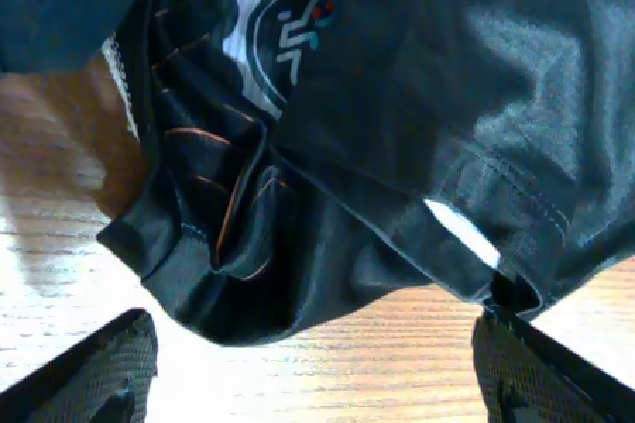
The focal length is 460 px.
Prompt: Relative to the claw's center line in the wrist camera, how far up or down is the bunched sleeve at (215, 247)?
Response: up by 9 mm

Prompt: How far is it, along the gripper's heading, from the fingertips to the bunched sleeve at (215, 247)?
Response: 18 mm

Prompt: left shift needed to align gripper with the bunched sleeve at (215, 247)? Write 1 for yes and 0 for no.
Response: 1

